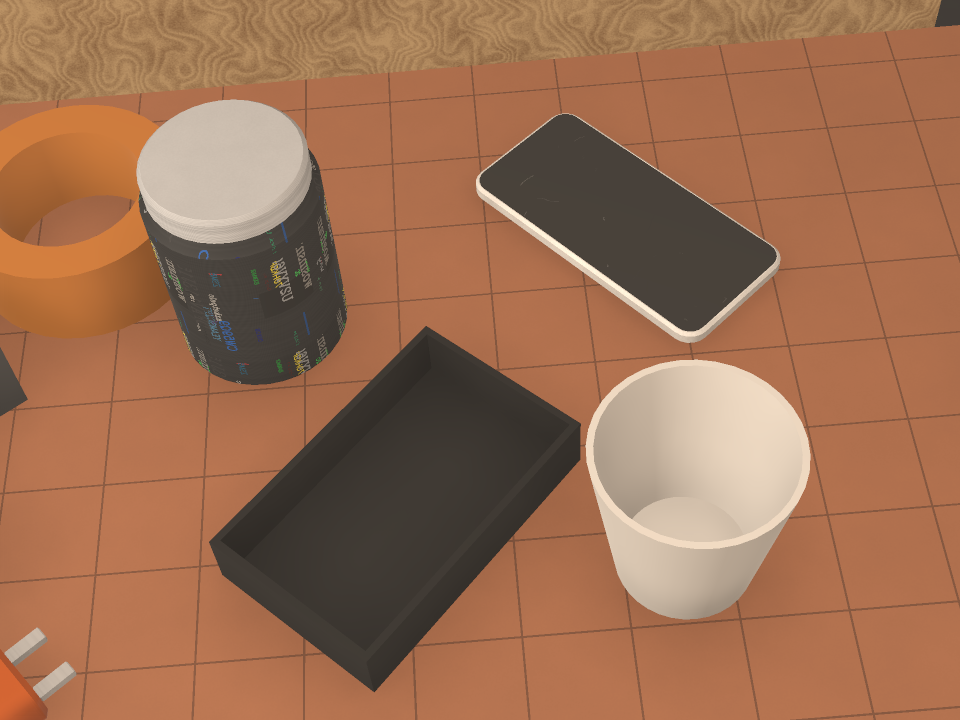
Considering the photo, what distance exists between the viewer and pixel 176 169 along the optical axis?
2.132 ft

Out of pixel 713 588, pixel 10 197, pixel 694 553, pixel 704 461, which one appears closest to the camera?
pixel 694 553

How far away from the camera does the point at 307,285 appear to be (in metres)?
0.683

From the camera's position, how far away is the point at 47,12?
1.244 m

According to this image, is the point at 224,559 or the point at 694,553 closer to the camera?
the point at 694,553

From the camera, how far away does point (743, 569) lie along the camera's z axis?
0.602 m

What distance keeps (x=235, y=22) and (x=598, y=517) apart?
73.5 cm

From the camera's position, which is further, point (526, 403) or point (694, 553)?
point (526, 403)

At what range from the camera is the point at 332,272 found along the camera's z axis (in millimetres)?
702

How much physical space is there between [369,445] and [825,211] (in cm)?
26.9

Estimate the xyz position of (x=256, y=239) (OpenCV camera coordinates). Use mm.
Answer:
(-96, -52, 645)

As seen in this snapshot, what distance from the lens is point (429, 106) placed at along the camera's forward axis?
834mm

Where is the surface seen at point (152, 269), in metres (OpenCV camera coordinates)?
(-0.161, -0.045, 0.739)

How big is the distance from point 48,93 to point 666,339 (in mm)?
783

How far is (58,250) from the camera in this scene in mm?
723

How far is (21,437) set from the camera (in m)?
0.718

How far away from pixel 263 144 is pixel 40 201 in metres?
0.194
